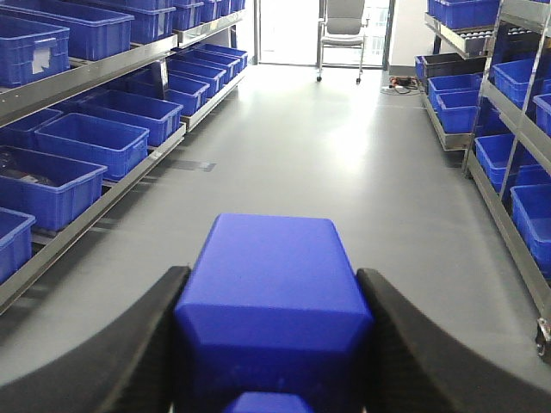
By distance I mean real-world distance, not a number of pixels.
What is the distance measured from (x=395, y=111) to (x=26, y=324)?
318.9 cm

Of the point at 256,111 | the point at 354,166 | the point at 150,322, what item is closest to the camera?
the point at 150,322

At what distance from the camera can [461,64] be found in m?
3.315

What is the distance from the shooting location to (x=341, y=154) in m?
2.889

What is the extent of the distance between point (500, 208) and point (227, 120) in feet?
7.524

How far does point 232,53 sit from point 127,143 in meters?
2.293

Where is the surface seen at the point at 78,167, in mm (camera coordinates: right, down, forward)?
(-827, -108, 1807)

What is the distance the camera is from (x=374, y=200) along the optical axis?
2.305 m

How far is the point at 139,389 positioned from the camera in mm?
72

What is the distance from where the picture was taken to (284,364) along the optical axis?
3.51 inches

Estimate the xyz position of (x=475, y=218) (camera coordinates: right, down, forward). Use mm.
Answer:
(994, 125, 2118)

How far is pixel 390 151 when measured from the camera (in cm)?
293.7

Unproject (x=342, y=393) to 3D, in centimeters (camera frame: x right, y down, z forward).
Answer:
(1.5, 4.4, 9.3)

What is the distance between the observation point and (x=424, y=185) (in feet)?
8.043

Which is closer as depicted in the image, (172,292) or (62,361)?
(62,361)

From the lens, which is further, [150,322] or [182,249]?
[182,249]

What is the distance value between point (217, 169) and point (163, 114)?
46.3 centimetres

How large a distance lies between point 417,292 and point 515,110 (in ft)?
2.979

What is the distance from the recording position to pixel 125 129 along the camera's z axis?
2.176 metres

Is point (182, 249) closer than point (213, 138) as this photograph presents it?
Yes

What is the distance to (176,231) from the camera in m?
2.013

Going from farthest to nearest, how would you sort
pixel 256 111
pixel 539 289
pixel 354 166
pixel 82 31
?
pixel 256 111 > pixel 354 166 > pixel 82 31 > pixel 539 289

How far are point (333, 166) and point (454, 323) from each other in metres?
1.395
